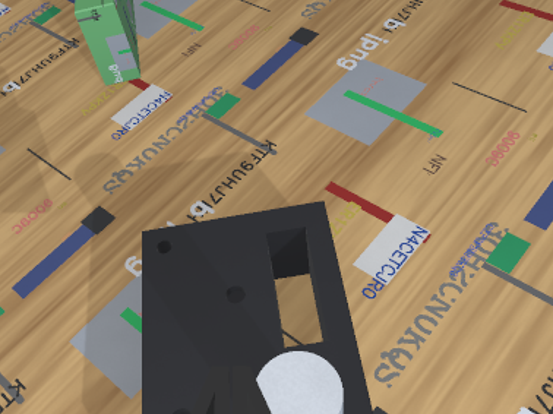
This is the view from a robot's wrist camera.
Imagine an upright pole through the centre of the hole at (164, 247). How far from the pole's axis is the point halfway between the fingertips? 10.1 cm.
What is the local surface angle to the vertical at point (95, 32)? 0 degrees.
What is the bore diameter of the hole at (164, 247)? 0.7 cm.
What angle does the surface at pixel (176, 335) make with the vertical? 90 degrees.
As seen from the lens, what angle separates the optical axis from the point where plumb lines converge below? 38 degrees.
